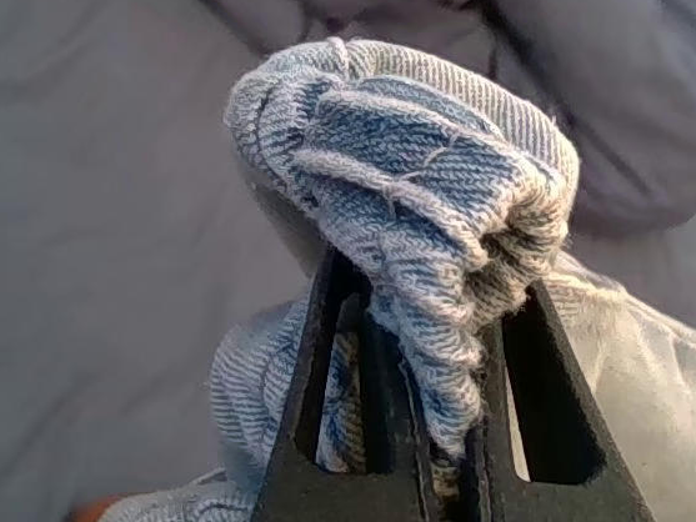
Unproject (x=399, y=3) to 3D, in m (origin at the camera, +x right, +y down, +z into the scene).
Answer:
(0.059, -0.296, 0.928)

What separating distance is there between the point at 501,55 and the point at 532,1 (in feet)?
0.291

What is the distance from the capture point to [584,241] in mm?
1139

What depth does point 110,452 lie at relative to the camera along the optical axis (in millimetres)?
592

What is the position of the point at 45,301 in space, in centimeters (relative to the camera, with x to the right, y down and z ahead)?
(-22.8, 3.0, 61.6)

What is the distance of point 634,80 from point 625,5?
90mm

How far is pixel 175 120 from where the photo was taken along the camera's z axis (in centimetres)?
77.3

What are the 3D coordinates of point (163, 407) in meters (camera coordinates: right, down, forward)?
(-0.143, 0.113, 0.634)

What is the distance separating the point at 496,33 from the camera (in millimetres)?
1016

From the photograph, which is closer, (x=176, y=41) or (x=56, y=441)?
(x=56, y=441)

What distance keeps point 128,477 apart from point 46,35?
15.83 inches

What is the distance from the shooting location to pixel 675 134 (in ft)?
3.423

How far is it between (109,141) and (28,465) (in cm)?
29.3

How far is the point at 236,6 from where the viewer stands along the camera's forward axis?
0.870 metres

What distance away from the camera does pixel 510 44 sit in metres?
1.017

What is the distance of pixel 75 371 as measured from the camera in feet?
1.983

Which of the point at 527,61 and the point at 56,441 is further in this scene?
the point at 527,61

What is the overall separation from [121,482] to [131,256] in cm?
18.8

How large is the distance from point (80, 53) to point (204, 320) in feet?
0.904

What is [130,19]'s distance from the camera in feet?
2.617
